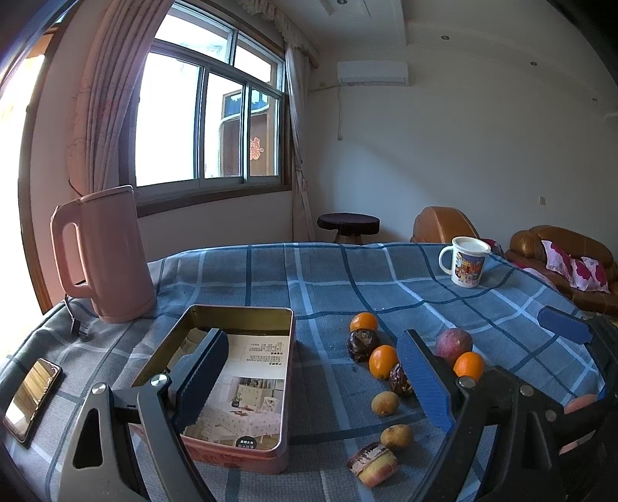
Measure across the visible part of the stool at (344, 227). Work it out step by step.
Real size ~ 58.3 cm
Opposite edges: (318, 225), (378, 231)
Size in the image = sqrt((378 - 318)**2 + (231 - 225)**2) = 60 px
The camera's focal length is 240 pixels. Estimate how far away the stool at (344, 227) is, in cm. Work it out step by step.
Distance from the camera = focal length * real size / size in the image = 240 * 58.3 / 60 = 233.2 cm
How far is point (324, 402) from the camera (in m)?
0.21
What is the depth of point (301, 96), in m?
2.00
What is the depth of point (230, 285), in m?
0.44
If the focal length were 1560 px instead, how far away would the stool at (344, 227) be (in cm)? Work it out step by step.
Distance from the camera = focal length * real size / size in the image = 1560 * 58.3 / 60 = 1515.8 cm
